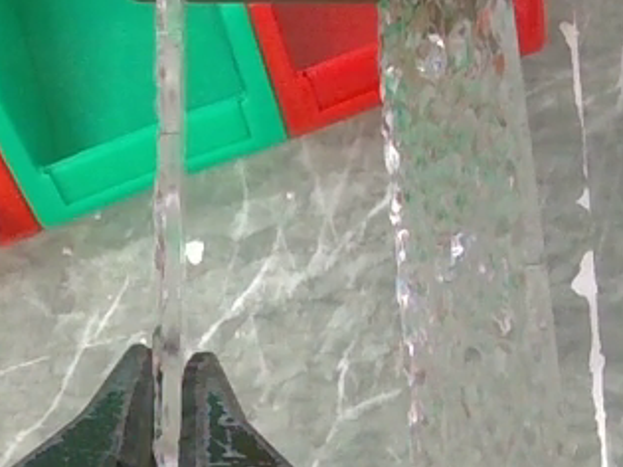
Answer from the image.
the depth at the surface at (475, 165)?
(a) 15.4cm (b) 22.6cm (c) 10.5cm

a

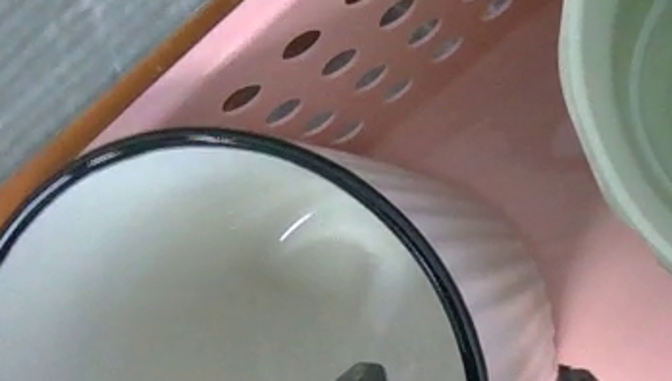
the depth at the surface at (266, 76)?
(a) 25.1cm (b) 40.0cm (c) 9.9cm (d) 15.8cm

d

